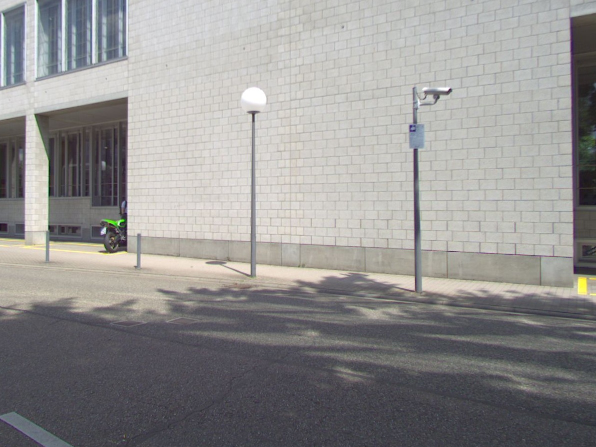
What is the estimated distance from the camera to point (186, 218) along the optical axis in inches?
538

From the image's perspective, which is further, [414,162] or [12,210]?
[12,210]

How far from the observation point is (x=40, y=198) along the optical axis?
56.4 feet

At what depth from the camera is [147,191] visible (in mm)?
14307

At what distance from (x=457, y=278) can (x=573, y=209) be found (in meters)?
2.26

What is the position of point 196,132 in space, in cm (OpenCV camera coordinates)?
(-278, -243, 1341)

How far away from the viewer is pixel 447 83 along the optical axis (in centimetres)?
879

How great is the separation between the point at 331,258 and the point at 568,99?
541 centimetres

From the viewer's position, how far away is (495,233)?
10234 mm

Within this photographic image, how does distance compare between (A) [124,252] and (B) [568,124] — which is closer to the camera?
(B) [568,124]

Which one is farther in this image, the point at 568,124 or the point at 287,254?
the point at 287,254

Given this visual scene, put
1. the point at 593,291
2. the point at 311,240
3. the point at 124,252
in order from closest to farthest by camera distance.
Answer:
the point at 593,291, the point at 311,240, the point at 124,252

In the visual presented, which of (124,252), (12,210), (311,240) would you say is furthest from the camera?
(12,210)

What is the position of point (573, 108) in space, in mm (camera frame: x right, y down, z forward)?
(4814, -1999, 9578)

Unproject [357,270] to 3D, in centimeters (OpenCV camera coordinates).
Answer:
(123, 97, 1109)

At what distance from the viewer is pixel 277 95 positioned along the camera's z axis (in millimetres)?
12207

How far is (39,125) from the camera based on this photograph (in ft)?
56.0

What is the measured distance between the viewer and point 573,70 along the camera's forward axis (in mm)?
9559

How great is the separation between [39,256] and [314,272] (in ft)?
26.1

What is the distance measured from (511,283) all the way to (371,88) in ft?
15.5

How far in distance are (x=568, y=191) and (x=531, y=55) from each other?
2.53 meters

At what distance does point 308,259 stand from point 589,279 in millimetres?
5384

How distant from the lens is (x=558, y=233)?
32.1ft
